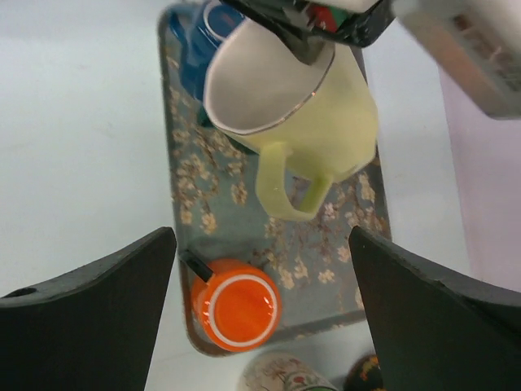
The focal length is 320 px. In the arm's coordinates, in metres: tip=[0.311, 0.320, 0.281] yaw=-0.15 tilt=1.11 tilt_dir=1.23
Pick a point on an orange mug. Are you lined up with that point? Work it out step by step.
Orange mug: at (236, 299)
Spot straight below the gripper: (190, 248)
Error right in the image ~ 0.037 m
Error up in the image ~ -0.052 m
Image right, in the arm's axes = (cos(yaw), sin(yaw)) = (cos(-0.15), sin(-0.15)) = (0.989, -0.149)
Image up, in the arm's axes = (-sin(yaw), cos(yaw)) = (0.149, 0.989)
Move = error right * image right + error up * image up = 0.037 * (0.989, -0.149) + (-0.052) * (0.149, 0.989) = (0.029, -0.057) m
Target = tip + move = (0.311, 0.320) + (0.029, -0.057) = (0.340, 0.263) m
Length of the move = sqrt(0.029**2 + (-0.057)**2) = 0.064 m
Lined up (within 0.02 m)? 0.064 >= 0.02, so no
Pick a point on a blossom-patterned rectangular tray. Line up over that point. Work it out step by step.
Blossom-patterned rectangular tray: at (221, 219)
Spot straight below the gripper: (190, 248)
Error right in the image ~ 0.038 m
Error up in the image ~ 0.036 m
Image right, in the arm's axes = (cos(yaw), sin(yaw)) = (cos(-0.15), sin(-0.15)) = (0.989, -0.149)
Image up, in the arm's axes = (-sin(yaw), cos(yaw)) = (0.149, 0.989)
Move = error right * image right + error up * image up = 0.038 * (0.989, -0.149) + 0.036 * (0.149, 0.989) = (0.043, 0.030) m
Target = tip + move = (0.311, 0.320) + (0.043, 0.030) = (0.354, 0.350) m
Length of the move = sqrt(0.043**2 + 0.030**2) = 0.052 m
Lined up before moving (within 0.02 m)? 0.052 >= 0.02, so no
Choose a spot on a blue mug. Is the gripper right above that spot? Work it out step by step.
Blue mug: at (214, 19)
Spot straight below the gripper: (190, 248)
Error right in the image ~ 0.000 m
Error up in the image ~ 0.219 m
Image right, in the arm's axes = (cos(yaw), sin(yaw)) = (cos(-0.15), sin(-0.15)) = (0.989, -0.149)
Image up, in the arm's axes = (-sin(yaw), cos(yaw)) = (0.149, 0.989)
Move = error right * image right + error up * image up = 0.000 * (0.989, -0.149) + 0.219 * (0.149, 0.989) = (0.033, 0.217) m
Target = tip + move = (0.311, 0.320) + (0.033, 0.217) = (0.344, 0.537) m
Length of the move = sqrt(0.033**2 + 0.217**2) = 0.219 m
Lined up (within 0.02 m)? 0.219 >= 0.02, so no
